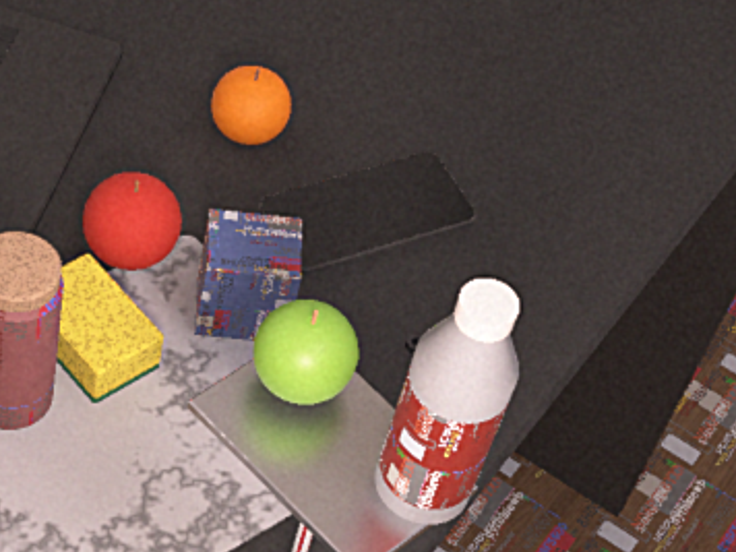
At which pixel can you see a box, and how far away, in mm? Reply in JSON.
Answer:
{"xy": [247, 271], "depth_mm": 1380}

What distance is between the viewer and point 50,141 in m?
1.513

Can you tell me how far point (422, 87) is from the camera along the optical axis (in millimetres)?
1637

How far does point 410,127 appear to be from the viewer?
160.6 centimetres

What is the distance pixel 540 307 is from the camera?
1.512 metres
